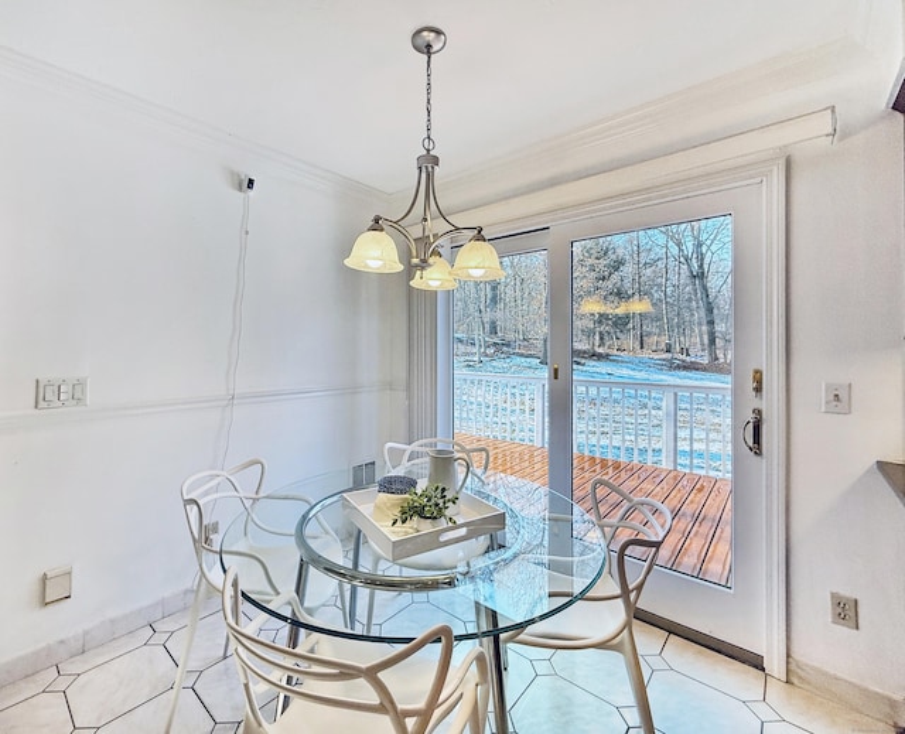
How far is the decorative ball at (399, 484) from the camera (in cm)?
162.9
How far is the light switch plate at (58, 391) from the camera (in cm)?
189.8
